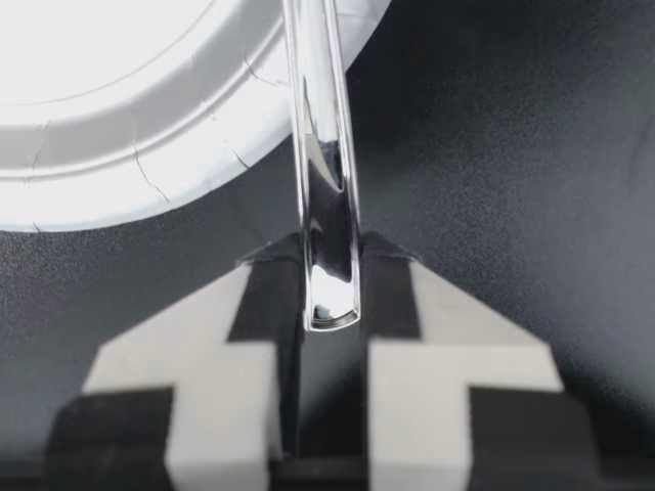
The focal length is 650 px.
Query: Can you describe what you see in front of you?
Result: My two gripper fingers, coloured black and white, are at the bottom of the view, with the end of a shiny, narrow handle between them. The handle runs up over the edge of a white plate with a crimped rim, which is partly out of view at the top left. Everything is over a dark surface.
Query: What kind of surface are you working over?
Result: A dark, nearly black surface
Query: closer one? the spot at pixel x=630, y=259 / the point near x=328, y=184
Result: The point near x=328, y=184
